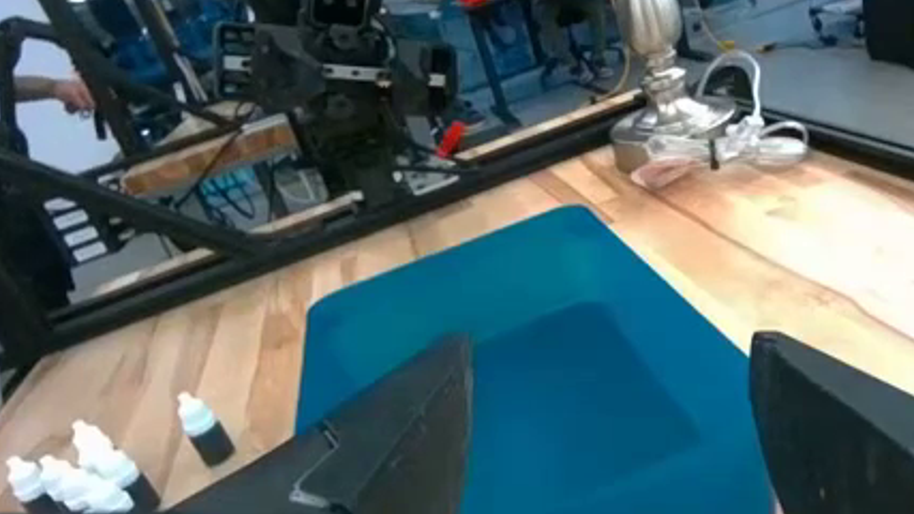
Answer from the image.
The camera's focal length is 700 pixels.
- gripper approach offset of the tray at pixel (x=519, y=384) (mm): 259
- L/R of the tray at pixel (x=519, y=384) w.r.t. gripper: left
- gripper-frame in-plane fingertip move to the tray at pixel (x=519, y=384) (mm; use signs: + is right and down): [-34, 158]
